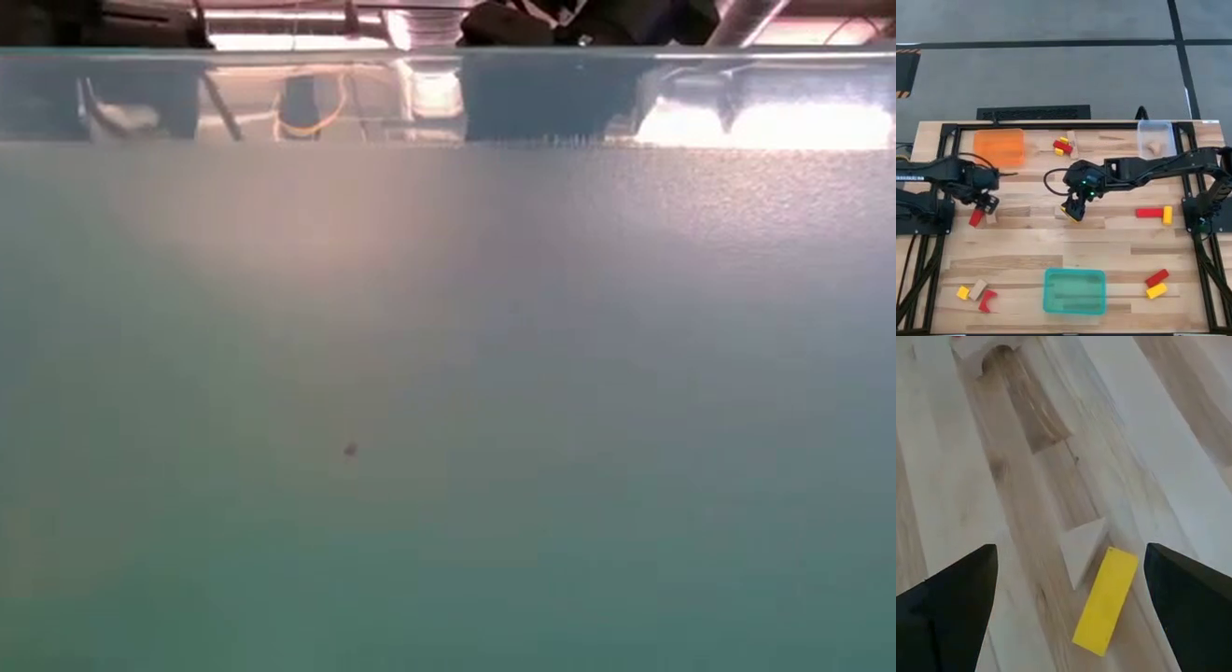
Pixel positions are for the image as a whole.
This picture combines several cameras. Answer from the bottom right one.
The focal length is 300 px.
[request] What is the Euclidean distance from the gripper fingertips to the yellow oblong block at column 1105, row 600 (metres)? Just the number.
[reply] 0.12
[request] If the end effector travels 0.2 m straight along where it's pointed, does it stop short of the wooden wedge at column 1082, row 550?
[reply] no
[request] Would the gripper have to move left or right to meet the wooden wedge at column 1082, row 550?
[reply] right
